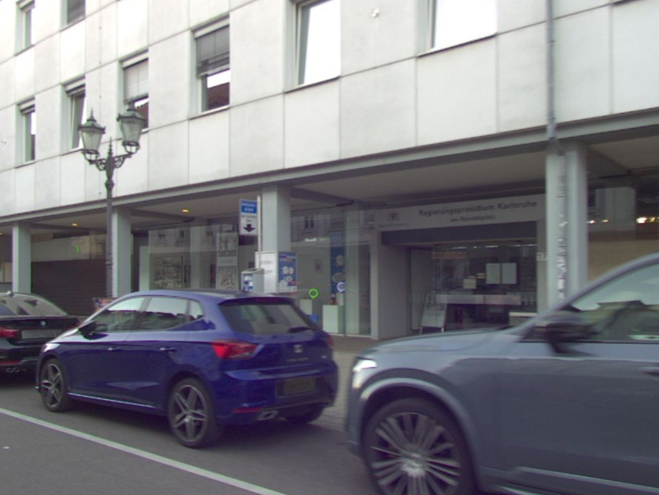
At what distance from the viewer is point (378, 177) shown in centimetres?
1287

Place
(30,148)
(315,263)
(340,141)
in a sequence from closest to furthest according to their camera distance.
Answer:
(340,141)
(315,263)
(30,148)

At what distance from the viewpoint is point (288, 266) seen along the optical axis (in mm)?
13831

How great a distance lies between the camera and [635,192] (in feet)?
40.0

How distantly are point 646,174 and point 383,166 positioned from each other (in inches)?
195

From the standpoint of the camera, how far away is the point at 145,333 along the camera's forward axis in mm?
6227

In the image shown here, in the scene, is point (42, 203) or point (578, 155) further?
point (42, 203)

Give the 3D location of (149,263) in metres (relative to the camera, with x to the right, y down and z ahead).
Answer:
(-6.22, 0.56, 21.44)

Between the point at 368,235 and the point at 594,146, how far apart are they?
23.0 ft

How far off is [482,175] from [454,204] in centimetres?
123

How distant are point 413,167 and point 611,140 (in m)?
3.40

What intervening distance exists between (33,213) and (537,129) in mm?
16666

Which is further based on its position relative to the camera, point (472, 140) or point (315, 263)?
point (315, 263)

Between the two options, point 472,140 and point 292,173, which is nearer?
point 472,140

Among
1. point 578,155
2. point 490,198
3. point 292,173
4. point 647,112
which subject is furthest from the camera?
point 490,198

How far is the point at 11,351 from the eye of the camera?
28.5ft

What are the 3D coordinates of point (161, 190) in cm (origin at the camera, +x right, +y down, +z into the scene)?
(-428, -140, 1584)

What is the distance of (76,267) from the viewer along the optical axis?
24450 mm

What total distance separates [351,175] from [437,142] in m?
2.36

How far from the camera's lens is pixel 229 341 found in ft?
18.4

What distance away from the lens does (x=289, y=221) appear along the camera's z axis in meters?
14.0

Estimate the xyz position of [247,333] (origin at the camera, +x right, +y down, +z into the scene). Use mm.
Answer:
(-742, 753, 5658)

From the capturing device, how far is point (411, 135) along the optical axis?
11.2 meters
